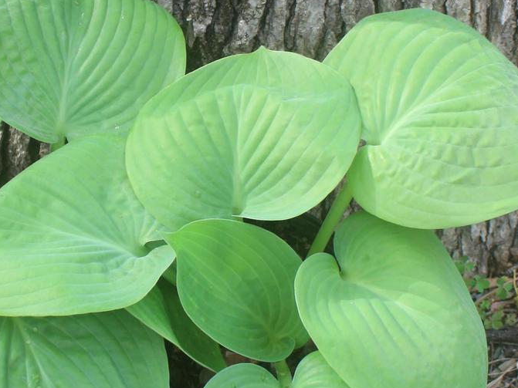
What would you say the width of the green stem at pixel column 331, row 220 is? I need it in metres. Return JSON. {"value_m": 0.012}
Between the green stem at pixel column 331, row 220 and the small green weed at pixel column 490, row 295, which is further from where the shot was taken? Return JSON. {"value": "small green weed"}
